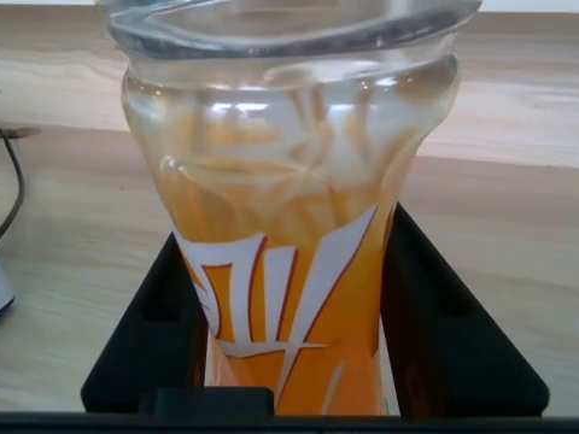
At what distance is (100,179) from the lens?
39.3 centimetres

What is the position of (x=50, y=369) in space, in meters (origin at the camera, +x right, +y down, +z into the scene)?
(-0.126, 0.081, 0.200)

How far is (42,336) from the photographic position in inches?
8.60

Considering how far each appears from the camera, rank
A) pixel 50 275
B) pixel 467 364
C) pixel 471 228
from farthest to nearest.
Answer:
pixel 471 228
pixel 50 275
pixel 467 364

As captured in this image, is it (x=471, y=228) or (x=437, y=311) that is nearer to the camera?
(x=437, y=311)

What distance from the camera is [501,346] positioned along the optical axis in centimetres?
7.4

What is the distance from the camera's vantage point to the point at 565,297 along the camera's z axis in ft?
0.887

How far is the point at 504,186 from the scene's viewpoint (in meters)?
0.404

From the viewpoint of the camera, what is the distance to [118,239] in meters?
0.304

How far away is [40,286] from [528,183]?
1.449 ft

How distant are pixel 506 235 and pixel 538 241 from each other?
2.3 cm

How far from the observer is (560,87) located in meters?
0.408

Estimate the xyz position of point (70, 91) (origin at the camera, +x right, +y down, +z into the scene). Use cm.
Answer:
(-29.0, -16.7, 50.4)

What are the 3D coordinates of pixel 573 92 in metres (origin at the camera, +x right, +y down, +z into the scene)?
(0.280, -0.124, 0.409)

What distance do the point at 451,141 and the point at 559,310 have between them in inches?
9.44

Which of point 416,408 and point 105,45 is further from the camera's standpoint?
point 105,45

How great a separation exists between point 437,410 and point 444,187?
356 mm

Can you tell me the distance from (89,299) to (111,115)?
0.344 metres

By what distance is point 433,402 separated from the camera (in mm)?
72

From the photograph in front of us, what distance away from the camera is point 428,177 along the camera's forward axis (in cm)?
41.5

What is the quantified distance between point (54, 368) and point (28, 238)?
0.474 feet

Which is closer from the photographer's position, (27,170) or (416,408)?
(416,408)

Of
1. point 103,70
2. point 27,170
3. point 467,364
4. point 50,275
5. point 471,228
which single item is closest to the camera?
point 467,364
